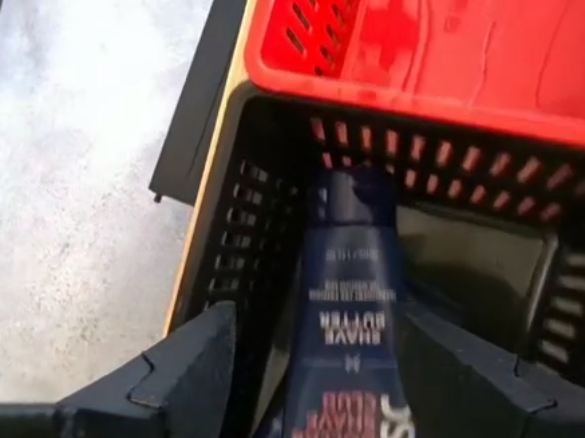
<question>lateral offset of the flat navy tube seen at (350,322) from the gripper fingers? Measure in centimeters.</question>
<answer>Right 1.1 cm.</answer>
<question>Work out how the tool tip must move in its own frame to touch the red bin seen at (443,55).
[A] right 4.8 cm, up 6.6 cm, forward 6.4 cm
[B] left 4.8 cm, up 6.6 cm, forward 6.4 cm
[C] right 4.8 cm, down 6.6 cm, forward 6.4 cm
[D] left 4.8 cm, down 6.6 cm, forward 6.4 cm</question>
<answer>A</answer>
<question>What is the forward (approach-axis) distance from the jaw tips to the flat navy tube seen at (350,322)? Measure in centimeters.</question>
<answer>0.7 cm.</answer>
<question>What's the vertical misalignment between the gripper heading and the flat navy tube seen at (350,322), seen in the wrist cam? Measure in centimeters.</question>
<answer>Down 0.4 cm.</answer>
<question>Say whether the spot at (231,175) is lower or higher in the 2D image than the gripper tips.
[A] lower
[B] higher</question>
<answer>B</answer>
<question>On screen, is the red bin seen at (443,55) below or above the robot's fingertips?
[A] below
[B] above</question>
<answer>B</answer>
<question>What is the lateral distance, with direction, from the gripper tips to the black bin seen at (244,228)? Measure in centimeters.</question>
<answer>Left 1.9 cm.</answer>
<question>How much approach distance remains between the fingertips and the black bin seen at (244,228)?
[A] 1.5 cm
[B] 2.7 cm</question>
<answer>B</answer>
